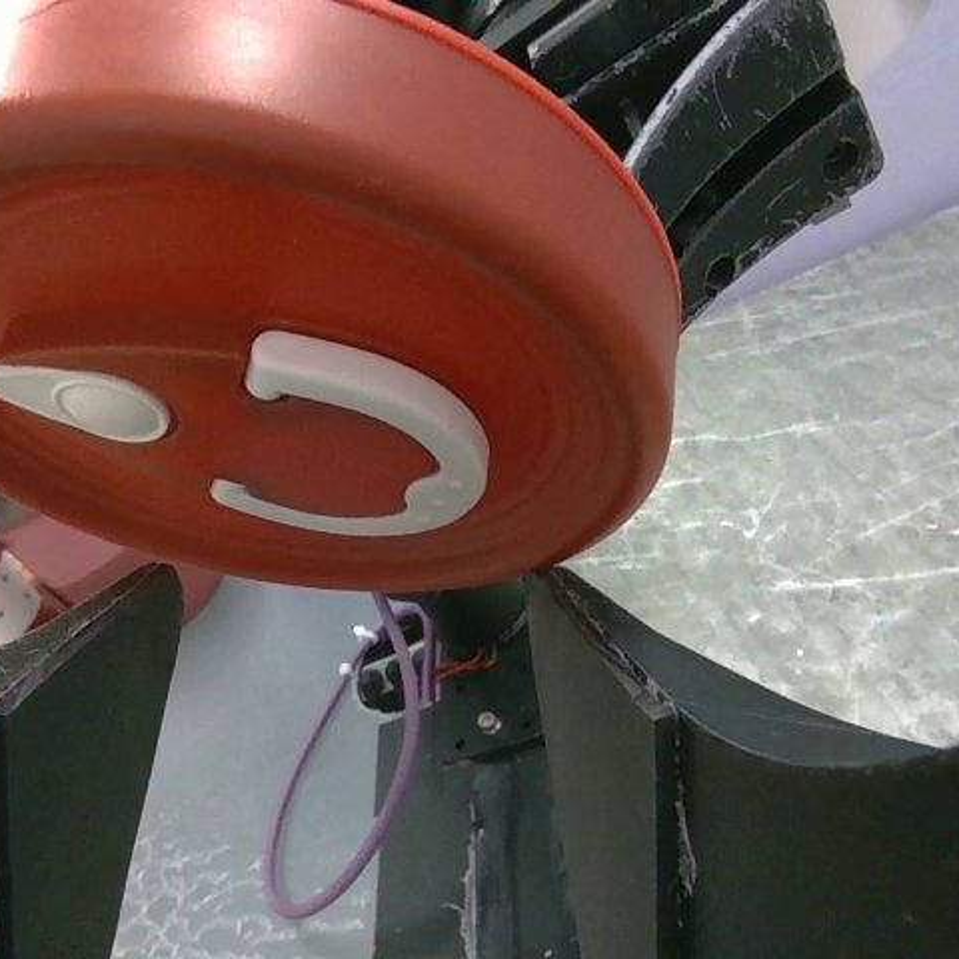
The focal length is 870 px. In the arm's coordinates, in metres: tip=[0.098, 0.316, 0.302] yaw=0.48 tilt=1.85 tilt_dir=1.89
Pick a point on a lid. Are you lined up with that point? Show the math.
Lid: at (246, 300)
Where the gripper would land if it went straight down: below the image
Error right in the image ≈ 0.021 m
Error up in the image ≈ -0.027 m, ignoring height (the point only appears above the landing spot because of the viewpoint)
Image right, in the arm's axes = (cos(yaw), sin(yaw)) = (cos(0.48), sin(0.48)) = (0.887, 0.462)
Image up, in the arm's axes = (-sin(yaw), cos(yaw)) = (-0.462, 0.887)
Move = error right · image right + error up · image up = 0.021 · (0.887, 0.462) + (-0.027) · (-0.462, 0.887) = (0.031, -0.014) m
New position = tip + move = (0.098, 0.316) + (0.031, -0.014) = (0.129, 0.302) m
Distance to move = √(0.031² + (-0.014)²) = 0.034 m
Lined up (within 0.02 m)? 0.034 ≥ 0.02, so no
